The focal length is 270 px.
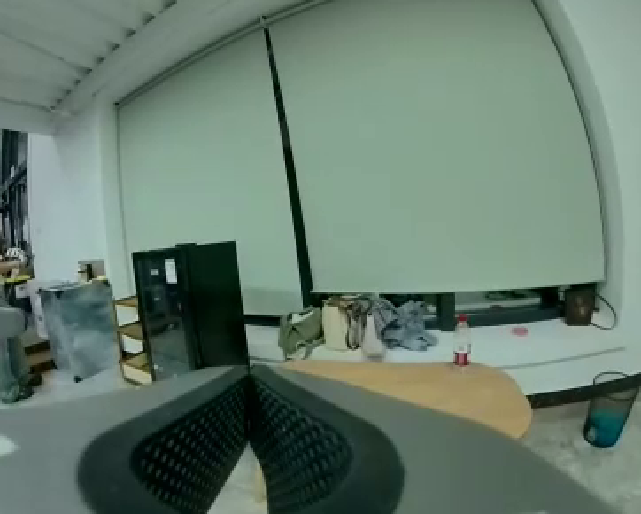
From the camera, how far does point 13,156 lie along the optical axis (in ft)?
11.858

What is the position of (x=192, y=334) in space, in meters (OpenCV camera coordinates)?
(-0.536, 0.344, 1.044)

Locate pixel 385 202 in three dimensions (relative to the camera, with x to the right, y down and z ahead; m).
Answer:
(0.369, -0.298, 1.520)

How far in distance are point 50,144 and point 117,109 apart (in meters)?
1.496

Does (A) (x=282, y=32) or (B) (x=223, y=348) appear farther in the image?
(A) (x=282, y=32)

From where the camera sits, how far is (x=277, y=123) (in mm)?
1604

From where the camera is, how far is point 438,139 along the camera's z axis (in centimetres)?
137.9

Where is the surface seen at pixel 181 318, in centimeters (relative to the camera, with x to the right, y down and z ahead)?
(-58.2, 27.5, 103.3)

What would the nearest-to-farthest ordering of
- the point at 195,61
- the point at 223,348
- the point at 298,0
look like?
the point at 223,348, the point at 298,0, the point at 195,61

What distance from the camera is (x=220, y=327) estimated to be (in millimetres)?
1208

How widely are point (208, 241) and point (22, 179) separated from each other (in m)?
6.110

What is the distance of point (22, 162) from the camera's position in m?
3.410

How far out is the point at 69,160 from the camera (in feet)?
6.832

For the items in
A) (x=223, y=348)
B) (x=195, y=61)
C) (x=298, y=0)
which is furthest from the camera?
(x=195, y=61)

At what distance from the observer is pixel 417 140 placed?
141.3 centimetres

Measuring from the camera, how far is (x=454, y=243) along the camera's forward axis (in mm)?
1440

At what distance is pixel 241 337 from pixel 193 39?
220.7cm

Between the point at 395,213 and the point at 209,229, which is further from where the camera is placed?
the point at 209,229

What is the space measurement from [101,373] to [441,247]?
2.755m

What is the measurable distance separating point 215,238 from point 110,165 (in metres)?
1.480

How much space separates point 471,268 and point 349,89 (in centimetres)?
121.9

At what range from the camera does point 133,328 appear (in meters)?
1.610

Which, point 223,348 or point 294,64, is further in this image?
point 294,64
